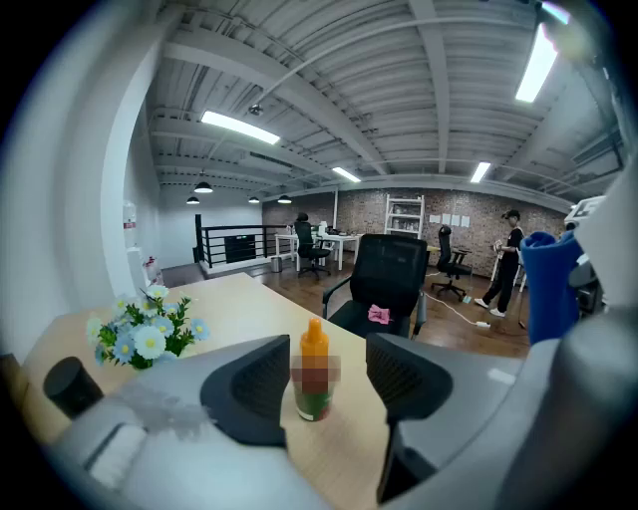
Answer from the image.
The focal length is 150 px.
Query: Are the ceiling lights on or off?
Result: The long ceiling lights are on.
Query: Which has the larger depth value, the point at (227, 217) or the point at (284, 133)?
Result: the point at (227, 217)
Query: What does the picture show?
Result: It shows a wide-angle view of an office-like room, with a gripper over a table in the foreground and chairs, desks and a person behind.
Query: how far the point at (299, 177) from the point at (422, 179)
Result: 3.70 meters
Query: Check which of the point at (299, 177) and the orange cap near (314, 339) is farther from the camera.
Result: the point at (299, 177)
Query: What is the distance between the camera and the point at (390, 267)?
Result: 0.99 meters
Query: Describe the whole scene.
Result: A gripper with dark pads reaches over a light wooden table, with a bottle with an orange top between its pads and blue and white flowers to the left. Beyond the table are black office chairs, one with a pink cloth on its seat, and a person in dark clothes on the right. The room has a brick wall, a dark wooden floor and a white beamed ceiling with bright lights.
